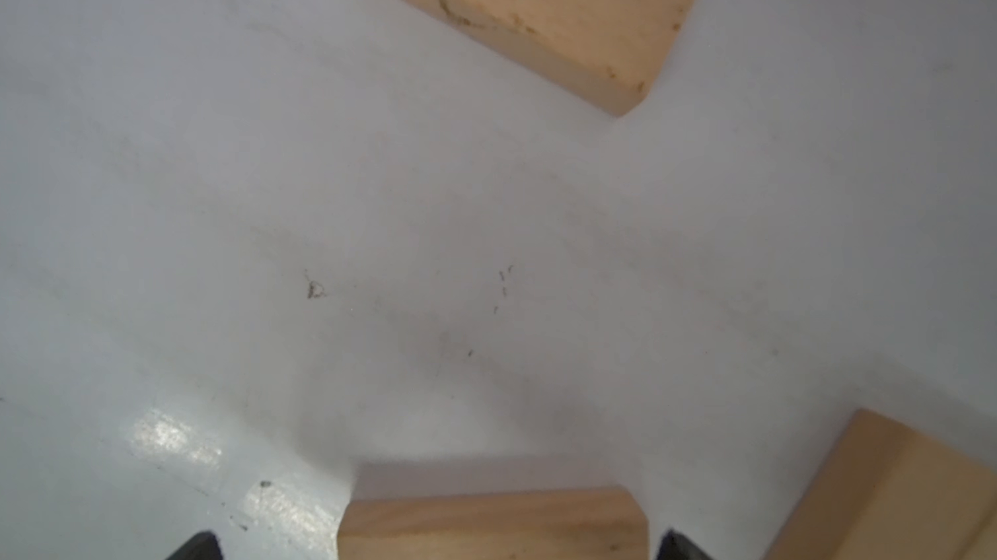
<question>Before grasping the plain tan wood block at (571, 0), should you move the gripper right?</question>
<answer>Yep.</answer>
<question>Vertically, in the gripper's view, how far is the plain tan wood block at (571, 0) from the jaws' center line in m?</question>
<answer>0.10 m up.</answer>
<question>How far to go forward till I'm level with the plain tan wood block at (571, 0) in m?</question>
<answer>~0.05 m.</answer>
